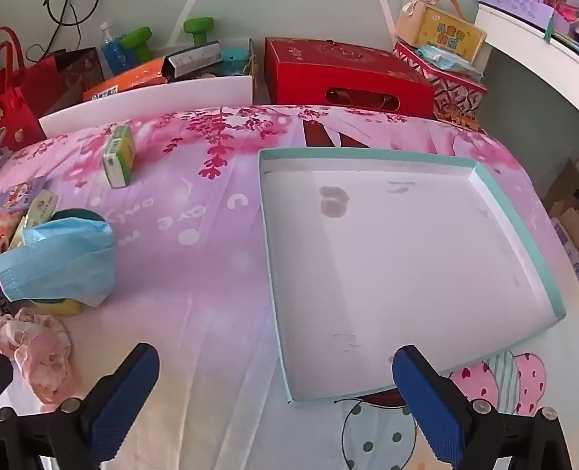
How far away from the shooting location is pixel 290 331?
0.624 ft

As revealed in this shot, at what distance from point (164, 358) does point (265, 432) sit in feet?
0.283

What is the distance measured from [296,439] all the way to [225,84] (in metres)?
0.448

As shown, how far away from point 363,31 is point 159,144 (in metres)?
0.610

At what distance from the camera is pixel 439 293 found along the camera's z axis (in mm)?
216

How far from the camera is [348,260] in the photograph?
0.230 m

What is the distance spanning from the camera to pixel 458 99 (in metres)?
0.540

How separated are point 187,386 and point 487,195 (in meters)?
0.388

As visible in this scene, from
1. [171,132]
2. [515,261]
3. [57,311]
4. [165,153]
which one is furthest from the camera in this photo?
[171,132]

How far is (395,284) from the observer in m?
0.219

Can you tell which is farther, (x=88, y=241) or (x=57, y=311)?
(x=57, y=311)

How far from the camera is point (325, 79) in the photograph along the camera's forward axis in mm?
446

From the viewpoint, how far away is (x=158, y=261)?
0.712 ft

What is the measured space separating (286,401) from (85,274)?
0.511 ft

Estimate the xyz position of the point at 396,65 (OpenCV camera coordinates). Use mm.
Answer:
(243, -388, 520)

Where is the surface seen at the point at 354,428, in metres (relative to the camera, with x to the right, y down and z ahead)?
(0.045, 0.126, 0.151)

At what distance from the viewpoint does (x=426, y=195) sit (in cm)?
29.3

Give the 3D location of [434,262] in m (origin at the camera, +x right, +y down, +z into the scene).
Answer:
(0.134, 0.023, 0.236)

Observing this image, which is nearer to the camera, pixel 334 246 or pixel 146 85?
pixel 334 246

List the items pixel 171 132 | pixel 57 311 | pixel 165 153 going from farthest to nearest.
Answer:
pixel 171 132 > pixel 165 153 > pixel 57 311

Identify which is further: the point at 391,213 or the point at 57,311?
the point at 391,213

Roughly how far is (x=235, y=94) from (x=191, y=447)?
44.7cm

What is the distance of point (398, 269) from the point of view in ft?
0.749
